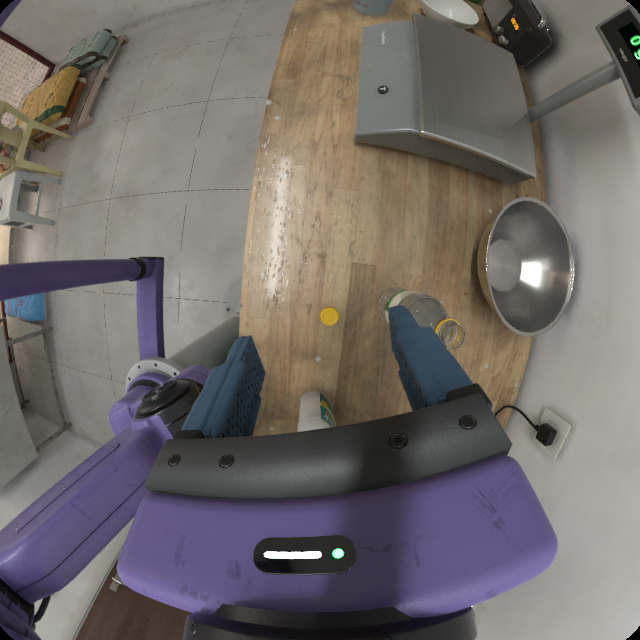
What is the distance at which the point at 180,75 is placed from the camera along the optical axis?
1.03 metres

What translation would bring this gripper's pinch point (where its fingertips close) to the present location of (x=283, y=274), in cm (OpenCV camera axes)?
(-6.1, -8.7, 27.6)

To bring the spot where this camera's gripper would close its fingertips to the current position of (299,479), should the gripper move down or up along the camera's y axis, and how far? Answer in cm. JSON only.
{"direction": "down", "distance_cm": 2.2}

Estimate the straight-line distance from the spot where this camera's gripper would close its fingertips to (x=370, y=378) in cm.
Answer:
34.1

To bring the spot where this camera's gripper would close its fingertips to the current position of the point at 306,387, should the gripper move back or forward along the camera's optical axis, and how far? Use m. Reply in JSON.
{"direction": "forward", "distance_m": 0.316}

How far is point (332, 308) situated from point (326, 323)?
2.6 centimetres

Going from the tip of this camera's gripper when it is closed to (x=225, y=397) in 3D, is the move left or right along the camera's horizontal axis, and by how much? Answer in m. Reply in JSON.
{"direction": "left", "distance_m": 0.040}

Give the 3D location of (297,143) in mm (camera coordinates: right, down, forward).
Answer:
(-38, -300, 385)

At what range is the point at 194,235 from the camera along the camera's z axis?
49.86 inches

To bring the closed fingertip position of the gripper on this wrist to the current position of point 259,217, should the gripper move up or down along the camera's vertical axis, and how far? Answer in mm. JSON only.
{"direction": "up", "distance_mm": 181}

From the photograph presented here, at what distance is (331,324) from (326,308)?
2.7 cm

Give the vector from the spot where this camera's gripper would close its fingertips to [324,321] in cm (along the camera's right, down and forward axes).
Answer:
(0.6, -1.0, 28.0)

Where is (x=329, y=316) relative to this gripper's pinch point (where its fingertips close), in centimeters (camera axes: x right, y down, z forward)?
(1.4, -1.9, 27.9)

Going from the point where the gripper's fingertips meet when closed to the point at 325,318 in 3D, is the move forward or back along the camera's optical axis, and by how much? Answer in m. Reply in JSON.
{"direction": "forward", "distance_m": 0.279}

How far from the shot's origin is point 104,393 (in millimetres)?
1438

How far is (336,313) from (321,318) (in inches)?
1.01

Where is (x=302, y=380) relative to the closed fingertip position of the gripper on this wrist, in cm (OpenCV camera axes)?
(-3.3, 9.5, 31.3)

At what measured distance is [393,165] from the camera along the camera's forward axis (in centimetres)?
39.6

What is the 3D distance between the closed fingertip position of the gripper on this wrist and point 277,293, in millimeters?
297

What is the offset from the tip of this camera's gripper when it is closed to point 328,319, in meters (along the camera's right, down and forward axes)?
(0.012, -0.014, 0.280)
